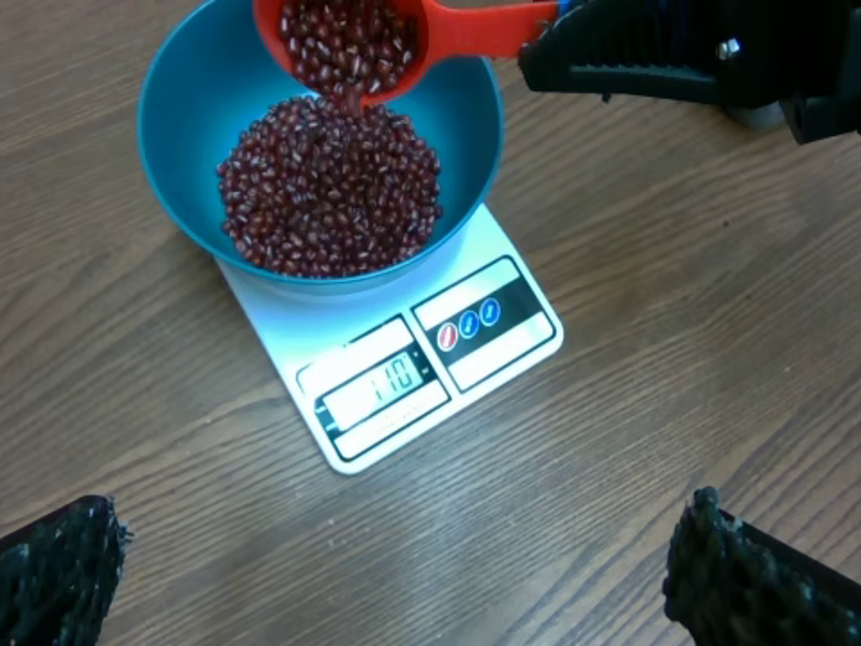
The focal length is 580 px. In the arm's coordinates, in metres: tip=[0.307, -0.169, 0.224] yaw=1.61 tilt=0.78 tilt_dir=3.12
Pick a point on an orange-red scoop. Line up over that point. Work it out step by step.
Orange-red scoop: at (461, 33)
Going straight down, the gripper lands at: (374, 520)
Offset right in the image ~ 0.022 m
Offset up in the image ~ 0.157 m
Image right, in the arm's axes = (cos(yaw), sin(yaw)) = (cos(1.61), sin(1.61)) = (-0.039, 0.999)
Image up, in the arm's axes = (-sin(yaw), cos(yaw)) = (-0.999, -0.039)
Move = offset right * image right + offset up * image up = 0.022 * (-0.039, 0.999) + 0.157 * (-0.999, -0.039) = (-0.158, 0.016) m
Target = tip + move = (0.307, -0.169) + (-0.158, 0.016) = (0.149, -0.153) m
Distance to move = sqrt((-0.158)**2 + 0.016**2) = 0.159 m
Already lined up (within 0.02 m)? 0.159 >= 0.02, so no
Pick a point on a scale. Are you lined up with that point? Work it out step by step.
Scale: at (393, 352)
Going straight down, the gripper lands at: (374, 520)
Offset right in the image ~ 0.007 m
Offset up in the image ~ 0.088 m
Image right, in the arm's axes = (cos(yaw), sin(yaw)) = (cos(1.61), sin(1.61)) = (-0.039, 0.999)
Image up, in the arm's axes = (-sin(yaw), cos(yaw)) = (-0.999, -0.039)
Move = offset right * image right + offset up * image up = 0.007 * (-0.039, 0.999) + 0.088 * (-0.999, -0.039) = (-0.088, 0.004) m
Target = tip + move = (0.307, -0.169) + (-0.088, 0.004) = (0.219, -0.165) m
Distance to move = sqrt((-0.088)**2 + 0.004**2) = 0.088 m
Lined up (within 0.02 m)? 0.088 >= 0.02, so no
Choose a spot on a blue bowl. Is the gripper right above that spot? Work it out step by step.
Blue bowl: at (214, 81)
Going straight down, the gripper lands at: (374, 520)
Offset right in the image ~ -0.092 m
Offset up in the image ~ 0.217 m
Image right, in the arm's axes = (cos(yaw), sin(yaw)) = (cos(1.61), sin(1.61)) = (-0.039, 0.999)
Image up, in the arm's axes = (-sin(yaw), cos(yaw)) = (-0.999, -0.039)
Move = offset right * image right + offset up * image up = -0.092 * (-0.039, 0.999) + 0.217 * (-0.999, -0.039) = (-0.213, -0.100) m
Target = tip + move = (0.307, -0.169) + (-0.213, -0.100) = (0.094, -0.269) m
Distance to move = sqrt((-0.213)**2 + (-0.100)**2) = 0.235 m
Lined up (within 0.02 m)? 0.235 >= 0.02, so no
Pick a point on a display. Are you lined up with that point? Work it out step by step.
Display: at (365, 395)
Going straight down, the gripper lands at: (374, 520)
Offset right in the image ~ -0.007 m
Offset up in the image ~ 0.064 m
Image right, in the arm's axes = (cos(yaw), sin(yaw)) = (cos(1.61), sin(1.61)) = (-0.039, 0.999)
Image up, in the arm's axes = (-sin(yaw), cos(yaw)) = (-0.999, -0.039)
Move = offset right * image right + offset up * image up = -0.007 * (-0.039, 0.999) + 0.064 * (-0.999, -0.039) = (-0.064, -0.009) m
Target = tip + move = (0.307, -0.169) + (-0.064, -0.009) = (0.243, -0.178) m
Distance to move = sqrt((-0.064)**2 + (-0.009)**2) = 0.065 m
Lined up (within 0.02 m)? 0.065 >= 0.02, so no
